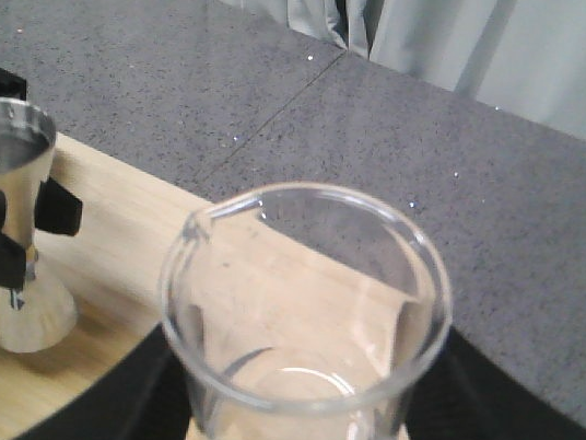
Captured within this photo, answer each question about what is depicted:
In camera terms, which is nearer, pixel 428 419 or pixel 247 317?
pixel 428 419

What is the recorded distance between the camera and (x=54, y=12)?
578mm

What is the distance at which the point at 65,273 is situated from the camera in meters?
0.324

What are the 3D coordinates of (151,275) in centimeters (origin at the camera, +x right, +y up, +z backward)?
(-8.6, -3.4, -33.2)

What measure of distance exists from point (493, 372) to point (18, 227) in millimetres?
180

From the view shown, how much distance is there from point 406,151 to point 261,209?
0.407 m

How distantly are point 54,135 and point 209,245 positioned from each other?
118mm

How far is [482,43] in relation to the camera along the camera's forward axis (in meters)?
0.578

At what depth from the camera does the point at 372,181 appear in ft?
1.503

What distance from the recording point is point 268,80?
1.804 ft

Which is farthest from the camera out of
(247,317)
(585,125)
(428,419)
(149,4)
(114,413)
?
(149,4)

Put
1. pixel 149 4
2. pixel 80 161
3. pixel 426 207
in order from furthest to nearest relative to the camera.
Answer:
pixel 149 4 → pixel 426 207 → pixel 80 161

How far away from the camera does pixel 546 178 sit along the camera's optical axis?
49.9cm

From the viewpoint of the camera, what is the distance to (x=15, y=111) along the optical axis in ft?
0.655

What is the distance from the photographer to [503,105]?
1.956ft

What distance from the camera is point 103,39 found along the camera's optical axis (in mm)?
555

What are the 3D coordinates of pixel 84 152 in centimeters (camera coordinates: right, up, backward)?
(-15.4, 5.0, -40.0)

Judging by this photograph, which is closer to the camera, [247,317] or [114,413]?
[114,413]

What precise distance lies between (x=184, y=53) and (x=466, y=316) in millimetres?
389

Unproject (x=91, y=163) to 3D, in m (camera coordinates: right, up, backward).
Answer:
(-0.146, 0.041, -0.393)

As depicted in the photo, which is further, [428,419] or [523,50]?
[523,50]

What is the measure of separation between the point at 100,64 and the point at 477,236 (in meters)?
0.385
